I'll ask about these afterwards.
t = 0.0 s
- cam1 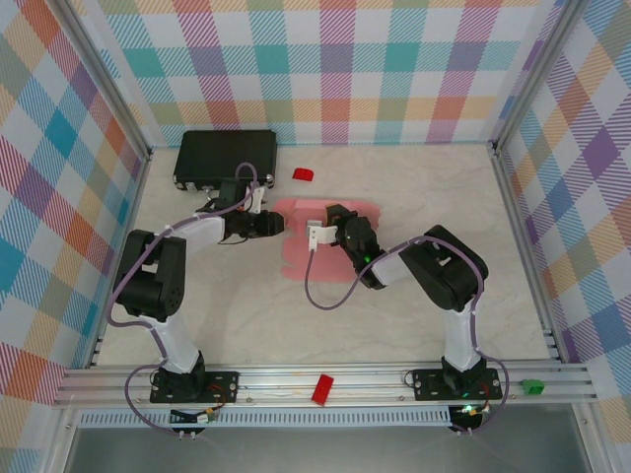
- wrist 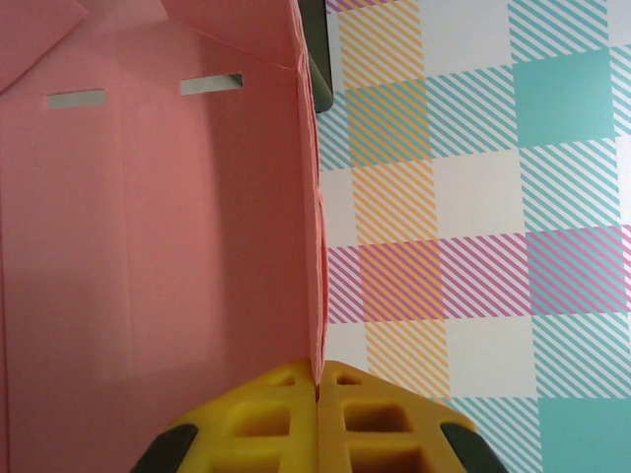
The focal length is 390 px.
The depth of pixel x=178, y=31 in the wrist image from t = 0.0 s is 128 mm.
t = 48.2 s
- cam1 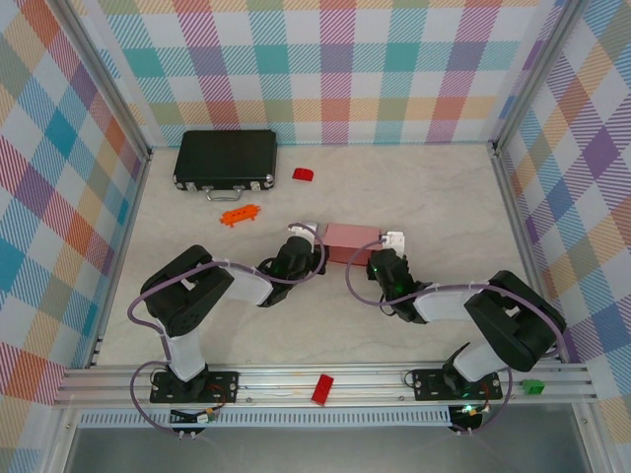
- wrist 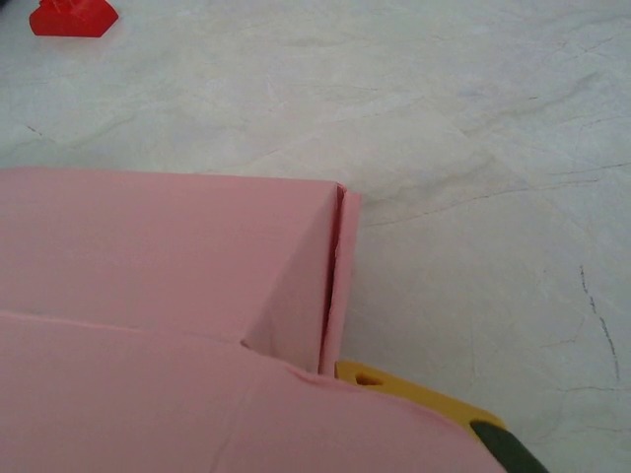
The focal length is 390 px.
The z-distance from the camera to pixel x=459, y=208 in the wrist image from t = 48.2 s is 181 mm.
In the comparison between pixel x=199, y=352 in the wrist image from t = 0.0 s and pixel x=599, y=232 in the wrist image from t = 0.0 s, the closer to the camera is pixel x=199, y=352 in the wrist image from t = 0.0 s.
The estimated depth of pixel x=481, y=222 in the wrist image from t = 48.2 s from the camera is 175 mm.
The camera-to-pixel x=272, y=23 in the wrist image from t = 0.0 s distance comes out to 111 mm.
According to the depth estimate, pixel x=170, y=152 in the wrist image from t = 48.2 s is 223 mm from the camera.
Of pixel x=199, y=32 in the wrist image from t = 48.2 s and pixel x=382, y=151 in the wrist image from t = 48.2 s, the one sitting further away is pixel x=199, y=32 in the wrist image from t = 48.2 s.
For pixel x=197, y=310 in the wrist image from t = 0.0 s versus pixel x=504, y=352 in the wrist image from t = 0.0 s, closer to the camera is pixel x=197, y=310 in the wrist image from t = 0.0 s.
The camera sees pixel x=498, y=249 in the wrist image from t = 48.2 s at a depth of 167 mm.
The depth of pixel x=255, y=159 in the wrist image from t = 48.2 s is 213 mm.
